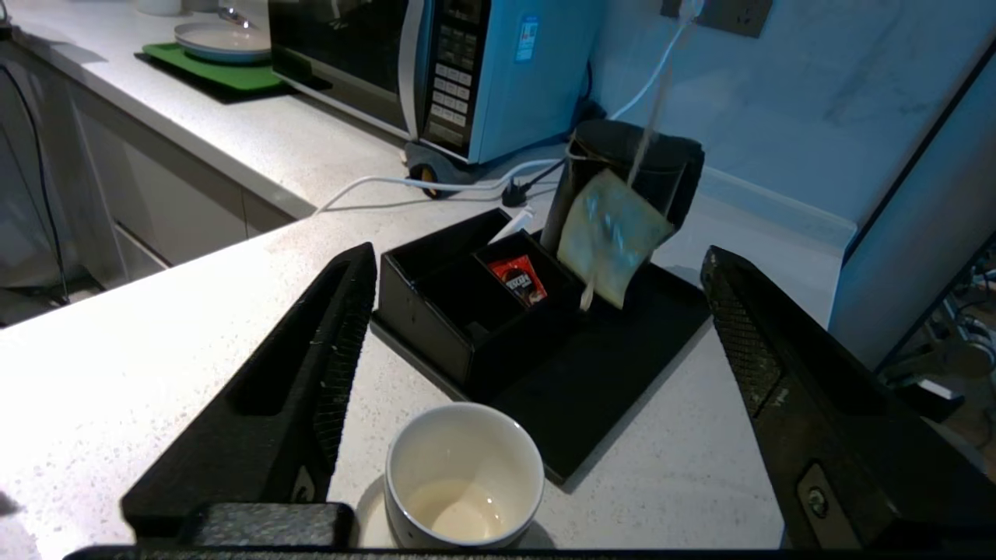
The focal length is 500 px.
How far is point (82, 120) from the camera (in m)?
0.984
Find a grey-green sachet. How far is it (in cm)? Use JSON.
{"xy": [611, 234], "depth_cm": 46.4}
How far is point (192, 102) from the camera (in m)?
0.814
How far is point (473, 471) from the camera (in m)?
0.313
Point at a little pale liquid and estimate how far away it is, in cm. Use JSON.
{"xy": [455, 509], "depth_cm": 30.7}
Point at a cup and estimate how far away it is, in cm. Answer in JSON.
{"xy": [463, 475], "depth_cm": 31.3}
